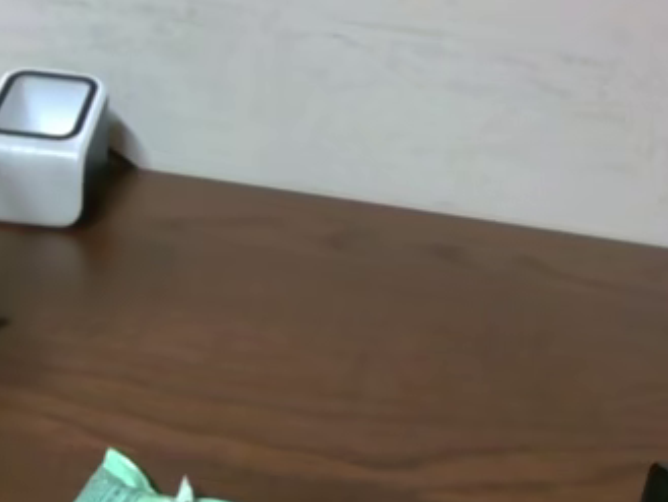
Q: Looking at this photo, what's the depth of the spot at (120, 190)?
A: 56.4 centimetres
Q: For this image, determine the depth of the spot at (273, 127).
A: 59.0 centimetres
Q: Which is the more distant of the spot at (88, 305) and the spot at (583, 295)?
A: the spot at (583, 295)
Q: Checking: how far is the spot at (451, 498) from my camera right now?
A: 31.4 centimetres
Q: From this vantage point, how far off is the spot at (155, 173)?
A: 60.5 centimetres
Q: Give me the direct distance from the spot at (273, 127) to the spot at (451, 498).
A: 37.5 centimetres
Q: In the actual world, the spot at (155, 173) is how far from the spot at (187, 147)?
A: 3.9 centimetres
